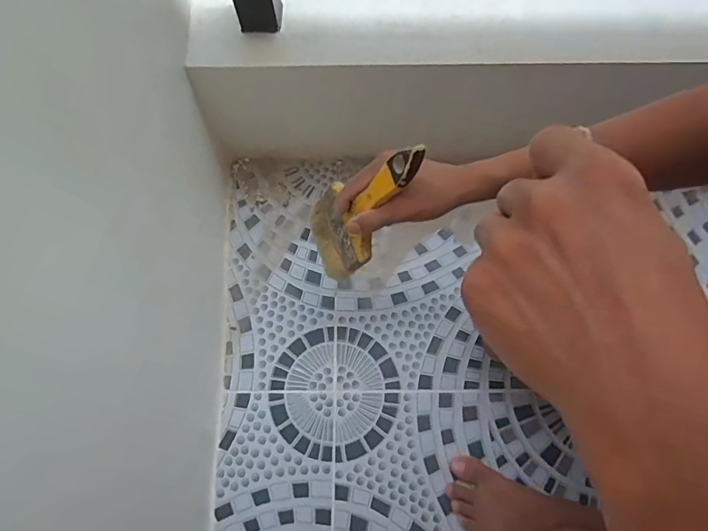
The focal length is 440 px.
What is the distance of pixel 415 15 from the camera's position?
0.591m

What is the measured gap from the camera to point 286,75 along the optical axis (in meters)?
0.593

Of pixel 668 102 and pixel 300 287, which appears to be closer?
pixel 668 102

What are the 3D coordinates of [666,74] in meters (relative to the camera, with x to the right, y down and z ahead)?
(0.408, -0.250, 0.567)

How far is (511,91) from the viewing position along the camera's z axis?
58.8cm

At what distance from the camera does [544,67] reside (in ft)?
1.872

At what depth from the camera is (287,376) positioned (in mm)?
673

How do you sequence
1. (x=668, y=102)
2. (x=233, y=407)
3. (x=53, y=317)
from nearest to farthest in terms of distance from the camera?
(x=668, y=102), (x=53, y=317), (x=233, y=407)

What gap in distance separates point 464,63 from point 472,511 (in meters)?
0.599

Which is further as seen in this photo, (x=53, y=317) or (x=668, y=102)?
(x=53, y=317)

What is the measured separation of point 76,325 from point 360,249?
0.390 m

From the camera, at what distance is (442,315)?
2.286 feet

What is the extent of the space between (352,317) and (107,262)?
1.148 feet

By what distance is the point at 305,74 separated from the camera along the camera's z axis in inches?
23.24

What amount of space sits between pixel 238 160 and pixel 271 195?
3.43 inches

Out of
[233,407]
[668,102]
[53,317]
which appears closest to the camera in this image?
[668,102]

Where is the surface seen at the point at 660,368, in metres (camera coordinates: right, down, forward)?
(0.096, 0.032, 0.136)

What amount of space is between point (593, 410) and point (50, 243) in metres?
0.616

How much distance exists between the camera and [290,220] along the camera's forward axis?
745 millimetres

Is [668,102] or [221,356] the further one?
[221,356]

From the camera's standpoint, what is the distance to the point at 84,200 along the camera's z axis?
1.855 feet

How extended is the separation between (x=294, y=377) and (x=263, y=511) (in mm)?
184

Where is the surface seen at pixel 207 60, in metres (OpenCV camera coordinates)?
(-0.187, -0.261, 0.570)
